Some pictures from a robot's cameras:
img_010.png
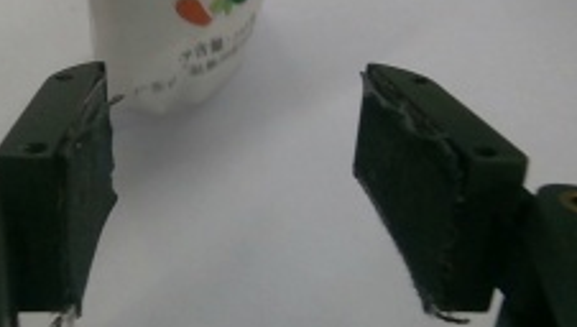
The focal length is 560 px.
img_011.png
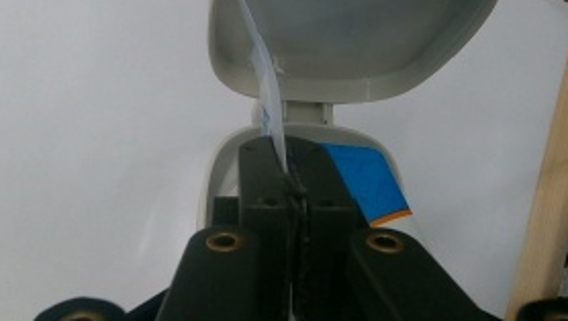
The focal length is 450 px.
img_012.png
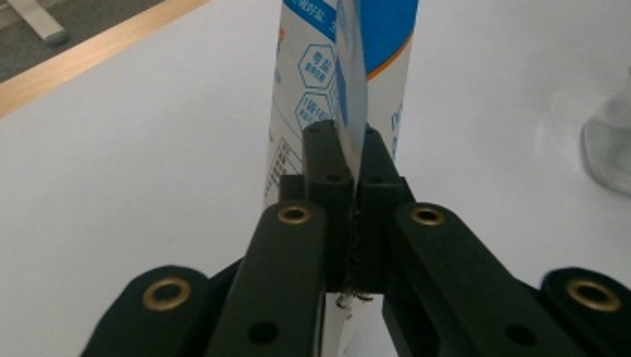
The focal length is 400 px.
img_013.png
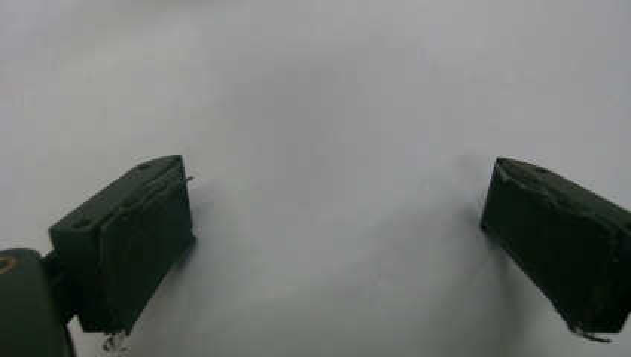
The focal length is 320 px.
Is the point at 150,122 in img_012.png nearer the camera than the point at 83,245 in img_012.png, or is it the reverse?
point at 83,245 in img_012.png
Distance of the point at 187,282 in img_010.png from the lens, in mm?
180
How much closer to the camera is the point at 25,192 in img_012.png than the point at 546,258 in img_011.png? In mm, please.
47
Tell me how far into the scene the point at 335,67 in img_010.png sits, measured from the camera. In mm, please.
235
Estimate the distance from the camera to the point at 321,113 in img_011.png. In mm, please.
167
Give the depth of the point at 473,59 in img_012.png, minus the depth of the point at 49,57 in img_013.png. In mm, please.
221
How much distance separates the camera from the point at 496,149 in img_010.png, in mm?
82
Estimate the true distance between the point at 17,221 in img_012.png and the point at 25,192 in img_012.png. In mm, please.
20
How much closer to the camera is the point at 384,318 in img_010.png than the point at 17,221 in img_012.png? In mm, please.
41
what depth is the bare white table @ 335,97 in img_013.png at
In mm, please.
118
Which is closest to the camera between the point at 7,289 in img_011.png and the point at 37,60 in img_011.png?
point at 7,289 in img_011.png
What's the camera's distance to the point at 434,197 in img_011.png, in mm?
283
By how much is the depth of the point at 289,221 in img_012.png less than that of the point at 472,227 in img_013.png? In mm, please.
23
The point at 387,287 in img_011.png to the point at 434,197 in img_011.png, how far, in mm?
228
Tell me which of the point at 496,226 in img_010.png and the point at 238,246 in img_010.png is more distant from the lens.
point at 238,246 in img_010.png
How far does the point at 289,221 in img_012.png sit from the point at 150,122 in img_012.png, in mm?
238
